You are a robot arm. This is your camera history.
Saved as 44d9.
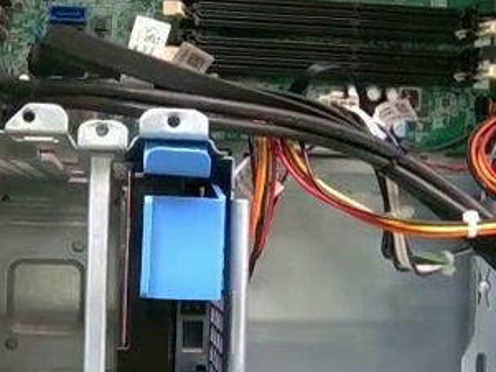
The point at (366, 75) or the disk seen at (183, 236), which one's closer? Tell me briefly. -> Closer: the disk seen at (183, 236)
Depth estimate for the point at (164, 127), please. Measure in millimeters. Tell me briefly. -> Depth: 163 mm.
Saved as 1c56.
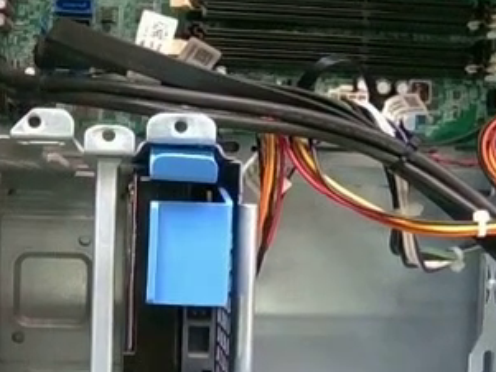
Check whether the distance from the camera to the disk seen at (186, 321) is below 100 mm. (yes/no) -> No.
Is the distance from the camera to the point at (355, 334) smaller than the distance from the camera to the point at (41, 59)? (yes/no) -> No.
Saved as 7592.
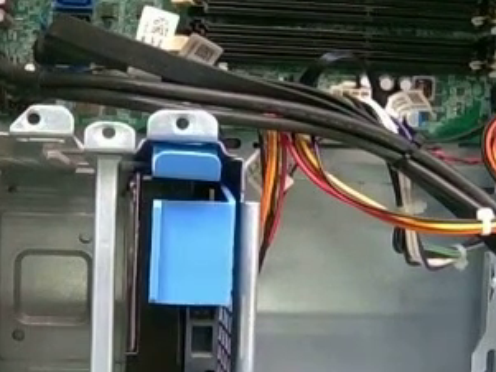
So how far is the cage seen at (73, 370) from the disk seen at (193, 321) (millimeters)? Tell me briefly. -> 163 mm
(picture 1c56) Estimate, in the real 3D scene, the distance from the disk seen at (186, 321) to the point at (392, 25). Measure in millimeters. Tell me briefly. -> 206 mm
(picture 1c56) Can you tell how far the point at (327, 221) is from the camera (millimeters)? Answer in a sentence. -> I'd estimate 335 mm.
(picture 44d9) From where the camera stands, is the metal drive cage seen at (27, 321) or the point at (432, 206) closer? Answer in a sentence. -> The point at (432, 206) is nearer the lens.
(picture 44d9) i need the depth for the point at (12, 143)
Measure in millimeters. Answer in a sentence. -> That's 173 mm.
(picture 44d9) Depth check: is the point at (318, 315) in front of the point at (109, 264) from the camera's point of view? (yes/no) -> No.
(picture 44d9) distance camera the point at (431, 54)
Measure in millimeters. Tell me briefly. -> Approximately 328 mm.
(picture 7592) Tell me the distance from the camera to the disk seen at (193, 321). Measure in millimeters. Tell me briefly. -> 165 mm, roughly.
